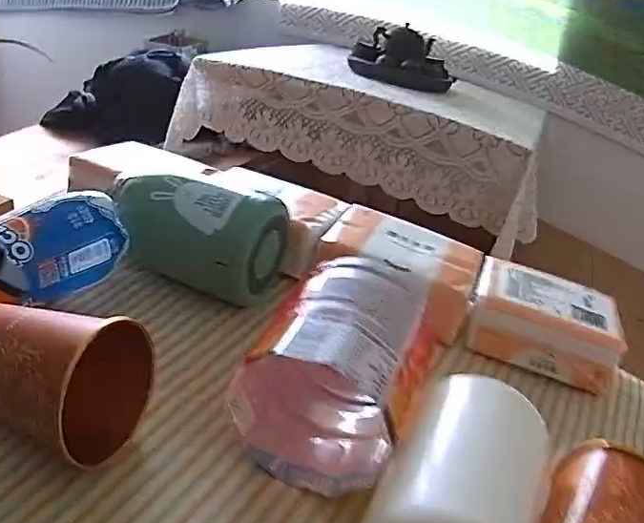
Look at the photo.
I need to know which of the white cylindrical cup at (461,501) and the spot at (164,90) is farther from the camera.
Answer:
The spot at (164,90)
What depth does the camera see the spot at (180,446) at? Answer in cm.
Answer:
Approx. 28.0 cm
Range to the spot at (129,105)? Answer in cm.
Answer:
Approx. 150.2 cm
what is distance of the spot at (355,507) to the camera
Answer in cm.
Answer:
Approx. 26.9 cm
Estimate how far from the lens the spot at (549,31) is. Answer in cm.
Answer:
Approx. 151.9 cm
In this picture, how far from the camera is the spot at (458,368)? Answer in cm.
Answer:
Approx. 39.1 cm
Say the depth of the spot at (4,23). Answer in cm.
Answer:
Approx. 230.4 cm
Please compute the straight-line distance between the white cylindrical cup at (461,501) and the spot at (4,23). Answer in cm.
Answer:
Approx. 284.0 cm
